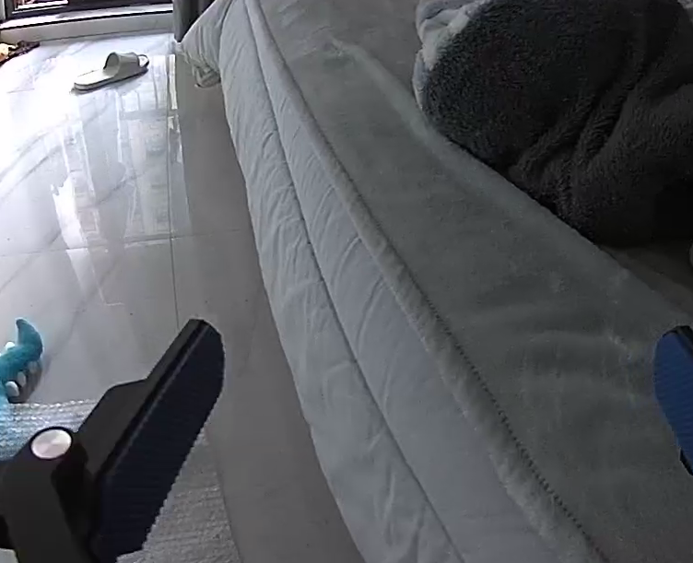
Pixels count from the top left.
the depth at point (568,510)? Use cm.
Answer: 23.3
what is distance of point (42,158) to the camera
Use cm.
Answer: 120.6
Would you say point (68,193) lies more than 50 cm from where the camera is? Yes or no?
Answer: yes
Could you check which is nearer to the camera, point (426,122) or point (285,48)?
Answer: point (426,122)
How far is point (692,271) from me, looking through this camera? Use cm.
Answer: 35.5
